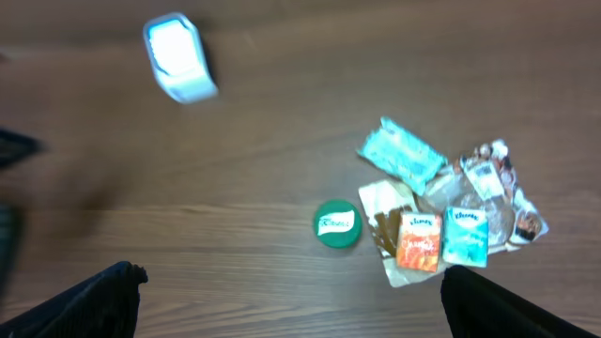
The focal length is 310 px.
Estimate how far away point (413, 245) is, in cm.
41.0
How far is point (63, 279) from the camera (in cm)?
55.9
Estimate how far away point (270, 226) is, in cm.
50.8
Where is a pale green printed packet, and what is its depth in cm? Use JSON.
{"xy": [392, 149], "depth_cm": 47.7}
